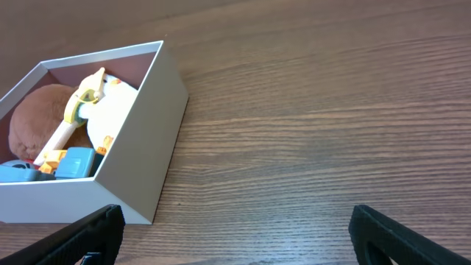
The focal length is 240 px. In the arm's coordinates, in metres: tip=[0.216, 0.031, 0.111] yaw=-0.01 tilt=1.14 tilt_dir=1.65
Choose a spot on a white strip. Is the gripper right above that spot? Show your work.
White strip: at (149, 47)
Spot straight below the gripper: below the image
Gap right in the image ≈ -0.118 m
Gap up in the image ≈ 0.240 m
Image right, in the arm's axes = (cos(yaw), sin(yaw)) = (cos(-0.01), sin(-0.01)) = (1.000, -0.010)
Image up, in the arm's axes = (-sin(yaw), cos(yaw)) = (0.010, 1.000)
Move = gap right * image right + gap up * image up = -0.118 * (1.000, -0.010) + 0.240 * (0.010, 1.000) = (-0.116, 0.241) m
New position = tip + move = (0.216, 0.031) + (-0.116, 0.241) = (0.100, 0.272) m
Distance to move = sqrt((-0.116)^2 + 0.241^2) = 0.267 m
Lined up (within 0.02 m)? 0.267 >= 0.02, so no
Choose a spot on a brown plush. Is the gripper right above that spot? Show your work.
Brown plush: at (38, 113)
Spot straight below the gripper: below the image
Gap right in the image ≈ -0.238 m
Gap up in the image ≈ 0.153 m
Image right, in the arm's axes = (cos(yaw), sin(yaw)) = (cos(-0.01), sin(-0.01)) = (1.000, -0.010)
Image up, in the arm's axes = (-sin(yaw), cos(yaw)) = (0.010, 1.000)
Move = gap right * image right + gap up * image up = -0.238 * (1.000, -0.010) + 0.153 * (0.010, 1.000) = (-0.236, 0.155) m
New position = tip + move = (0.216, 0.031) + (-0.236, 0.155) = (-0.020, 0.186) m
Distance to move = sqrt((-0.236)^2 + 0.155^2) = 0.282 m
Lined up (within 0.02 m)? 0.282 >= 0.02, so no
